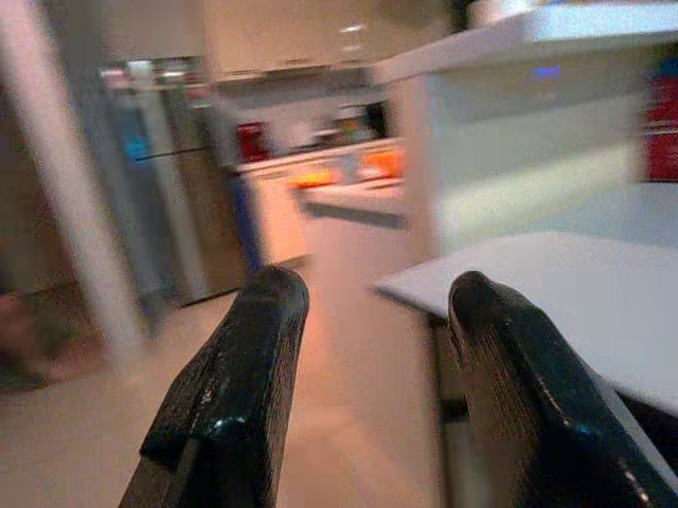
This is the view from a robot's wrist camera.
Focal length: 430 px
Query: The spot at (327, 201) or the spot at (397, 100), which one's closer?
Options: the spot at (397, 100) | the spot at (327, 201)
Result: the spot at (397, 100)
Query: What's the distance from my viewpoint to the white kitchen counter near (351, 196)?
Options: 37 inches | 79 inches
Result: 37 inches
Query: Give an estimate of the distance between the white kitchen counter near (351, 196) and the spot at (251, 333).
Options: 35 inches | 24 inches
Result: 35 inches
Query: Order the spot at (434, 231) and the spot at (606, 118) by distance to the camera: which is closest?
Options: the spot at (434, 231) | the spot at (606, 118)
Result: the spot at (434, 231)
